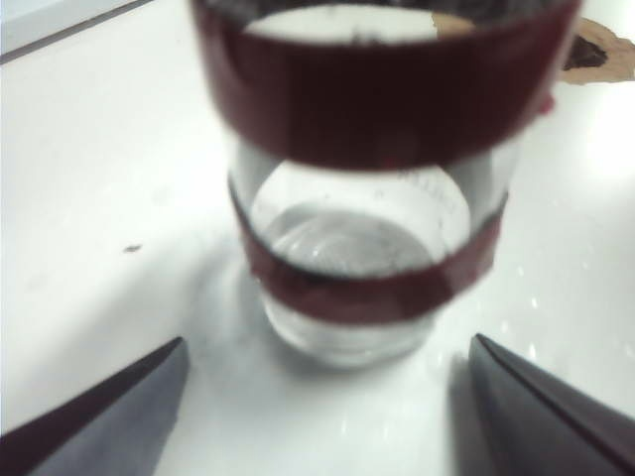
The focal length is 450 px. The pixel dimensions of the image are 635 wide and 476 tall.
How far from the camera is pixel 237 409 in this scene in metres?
0.124

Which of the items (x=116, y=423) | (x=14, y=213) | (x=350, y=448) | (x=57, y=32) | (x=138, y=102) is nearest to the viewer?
(x=116, y=423)

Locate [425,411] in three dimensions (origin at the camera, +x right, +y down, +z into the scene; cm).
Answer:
(2.7, 4.7, 12.2)

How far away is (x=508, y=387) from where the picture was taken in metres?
0.091

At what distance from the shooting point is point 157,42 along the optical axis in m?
0.234

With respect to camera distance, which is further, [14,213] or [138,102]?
[138,102]

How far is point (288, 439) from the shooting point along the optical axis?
0.119 m

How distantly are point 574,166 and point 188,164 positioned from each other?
0.151 metres

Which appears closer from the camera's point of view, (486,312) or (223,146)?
(486,312)

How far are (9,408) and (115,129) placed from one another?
4.61 inches

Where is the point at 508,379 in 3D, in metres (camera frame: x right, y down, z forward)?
(0.037, 0.028, 0.091)

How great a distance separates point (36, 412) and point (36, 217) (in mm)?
75

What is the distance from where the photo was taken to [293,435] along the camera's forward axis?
12.0 centimetres

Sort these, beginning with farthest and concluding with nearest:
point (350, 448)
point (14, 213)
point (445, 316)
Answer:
point (14, 213) → point (445, 316) → point (350, 448)

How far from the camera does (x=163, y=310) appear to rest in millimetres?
142

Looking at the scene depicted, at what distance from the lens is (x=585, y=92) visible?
0.656ft

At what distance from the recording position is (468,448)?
0.382 ft

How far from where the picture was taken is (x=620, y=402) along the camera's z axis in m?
0.122

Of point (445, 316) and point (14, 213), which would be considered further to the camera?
point (14, 213)

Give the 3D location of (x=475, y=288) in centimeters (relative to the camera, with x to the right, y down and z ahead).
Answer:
(4.8, 1.6, 14.4)

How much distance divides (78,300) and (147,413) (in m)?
0.073

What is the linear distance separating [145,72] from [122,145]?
5.1cm
